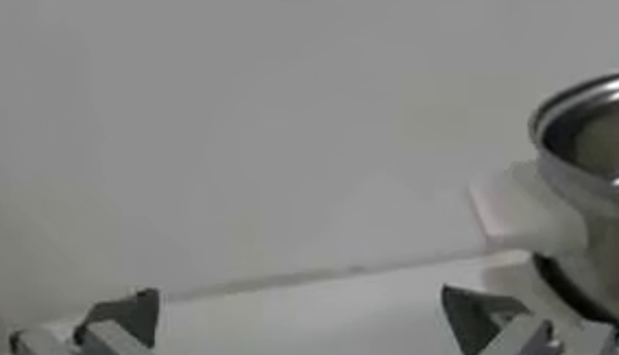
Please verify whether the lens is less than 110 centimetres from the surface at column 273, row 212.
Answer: yep
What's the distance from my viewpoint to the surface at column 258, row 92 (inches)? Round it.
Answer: around 27 inches
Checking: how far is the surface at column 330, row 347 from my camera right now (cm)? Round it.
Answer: around 62 centimetres
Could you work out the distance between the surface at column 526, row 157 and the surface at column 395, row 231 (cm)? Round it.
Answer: around 15 centimetres
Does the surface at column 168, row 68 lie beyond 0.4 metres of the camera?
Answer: yep
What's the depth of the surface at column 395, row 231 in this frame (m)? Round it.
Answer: around 0.74 metres
